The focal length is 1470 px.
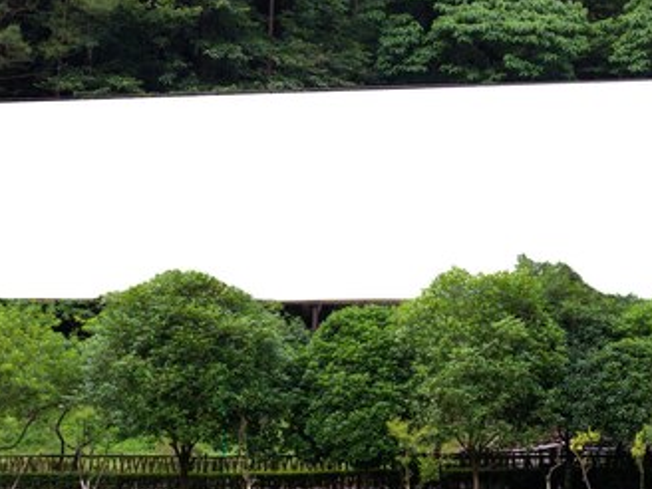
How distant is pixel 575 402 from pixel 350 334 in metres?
4.36

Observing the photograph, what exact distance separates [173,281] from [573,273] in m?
8.66

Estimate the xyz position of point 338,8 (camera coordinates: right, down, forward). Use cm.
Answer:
(42, -770, 4803)

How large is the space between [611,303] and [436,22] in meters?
19.1

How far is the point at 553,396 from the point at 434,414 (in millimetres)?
2359

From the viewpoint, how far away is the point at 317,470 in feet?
93.9

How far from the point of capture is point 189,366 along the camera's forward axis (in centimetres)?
2680

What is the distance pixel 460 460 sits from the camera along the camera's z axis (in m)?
29.0

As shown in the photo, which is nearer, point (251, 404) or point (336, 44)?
point (251, 404)

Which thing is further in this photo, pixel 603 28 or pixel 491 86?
pixel 603 28

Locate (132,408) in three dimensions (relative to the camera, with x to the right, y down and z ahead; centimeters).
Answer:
(-351, 297, 2680)

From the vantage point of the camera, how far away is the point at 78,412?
28.1 metres

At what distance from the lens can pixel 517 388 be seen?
1028 inches

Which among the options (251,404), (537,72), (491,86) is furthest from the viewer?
(537,72)

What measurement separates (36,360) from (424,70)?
22398 mm

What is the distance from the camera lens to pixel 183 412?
2676 cm

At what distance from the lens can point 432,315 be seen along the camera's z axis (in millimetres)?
27309

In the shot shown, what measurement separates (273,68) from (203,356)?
21231 millimetres

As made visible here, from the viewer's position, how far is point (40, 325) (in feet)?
97.2

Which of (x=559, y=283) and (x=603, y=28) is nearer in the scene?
(x=559, y=283)

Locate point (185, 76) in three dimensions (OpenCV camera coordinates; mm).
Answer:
(-4393, -5271, 46257)

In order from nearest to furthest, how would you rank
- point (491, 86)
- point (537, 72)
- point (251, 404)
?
1. point (251, 404)
2. point (491, 86)
3. point (537, 72)

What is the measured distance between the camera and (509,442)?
27051 mm
